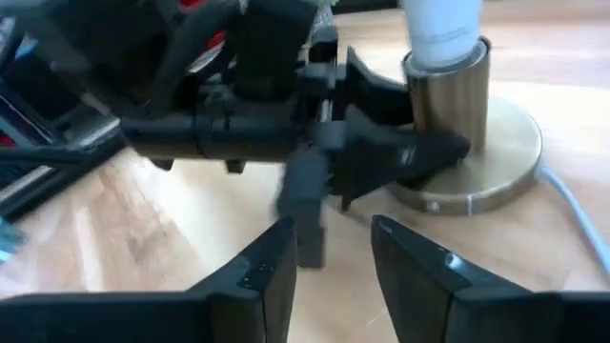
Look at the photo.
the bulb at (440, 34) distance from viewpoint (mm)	140
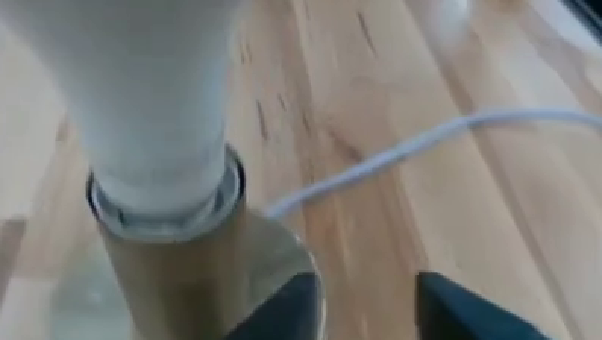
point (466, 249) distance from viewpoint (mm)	220
